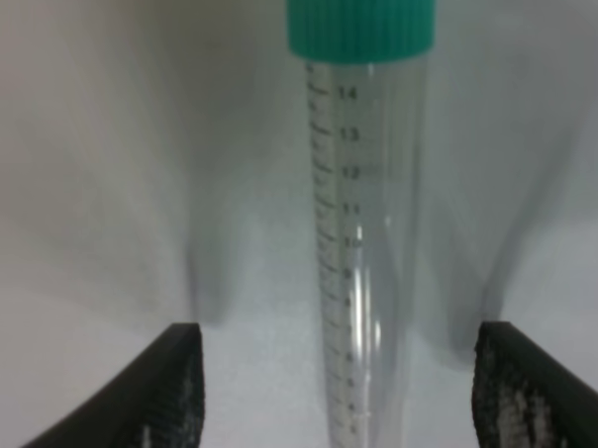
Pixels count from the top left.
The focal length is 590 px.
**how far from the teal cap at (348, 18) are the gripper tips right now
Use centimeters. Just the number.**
6.7

